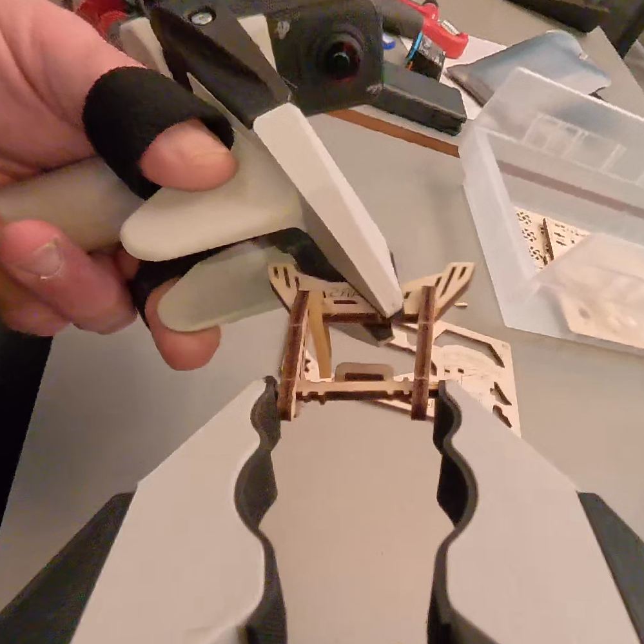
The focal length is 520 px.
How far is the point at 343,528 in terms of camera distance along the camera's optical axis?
25.6 centimetres

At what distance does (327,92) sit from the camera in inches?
10.11

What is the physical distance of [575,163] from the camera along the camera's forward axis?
53.3 cm

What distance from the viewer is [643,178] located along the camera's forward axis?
54.6cm

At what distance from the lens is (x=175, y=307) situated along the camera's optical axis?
173 millimetres

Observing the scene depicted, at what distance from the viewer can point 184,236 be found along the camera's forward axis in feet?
0.491

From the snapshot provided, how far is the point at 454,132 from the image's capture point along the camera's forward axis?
59.5cm

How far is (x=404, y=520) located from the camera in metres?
0.269

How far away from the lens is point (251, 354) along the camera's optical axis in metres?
0.319

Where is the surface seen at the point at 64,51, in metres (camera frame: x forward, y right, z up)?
(0.170, -0.070, 0.071)
